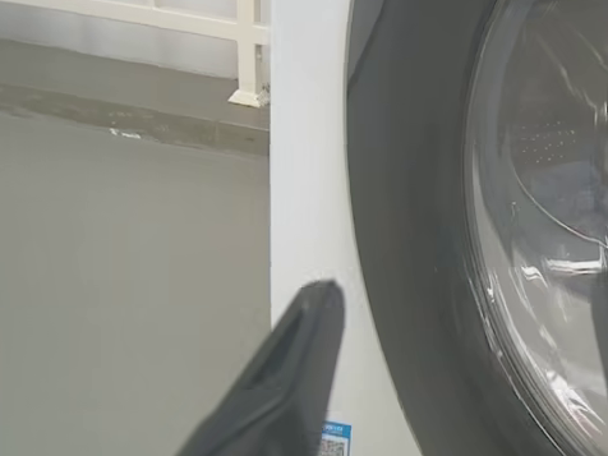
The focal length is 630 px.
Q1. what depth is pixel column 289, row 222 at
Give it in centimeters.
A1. 47.2 cm.

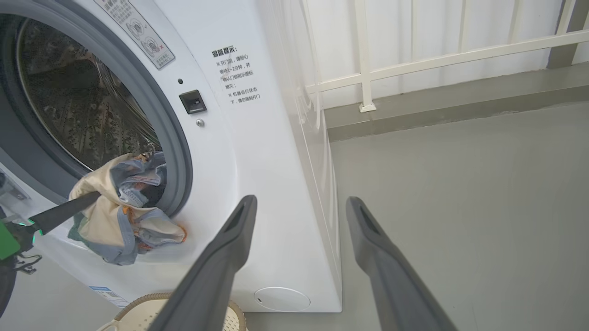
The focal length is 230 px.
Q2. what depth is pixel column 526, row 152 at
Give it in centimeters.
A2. 64.2 cm.

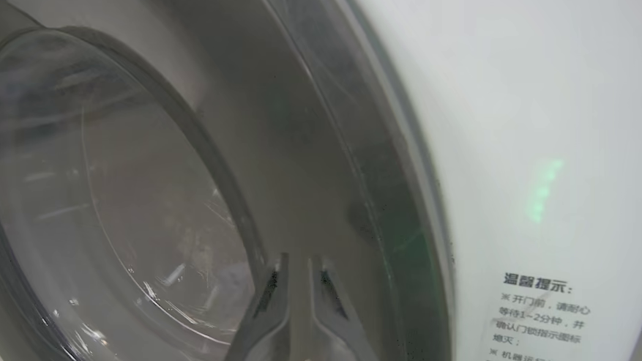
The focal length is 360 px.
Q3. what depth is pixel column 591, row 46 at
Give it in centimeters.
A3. 9.6 cm.

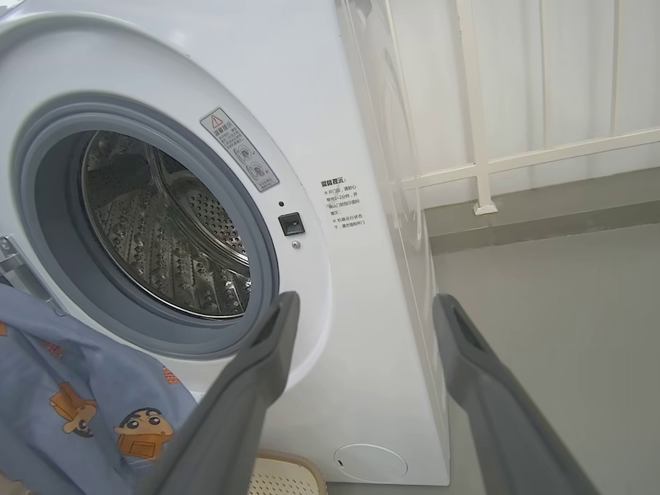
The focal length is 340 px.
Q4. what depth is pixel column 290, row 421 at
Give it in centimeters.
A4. 42.3 cm.

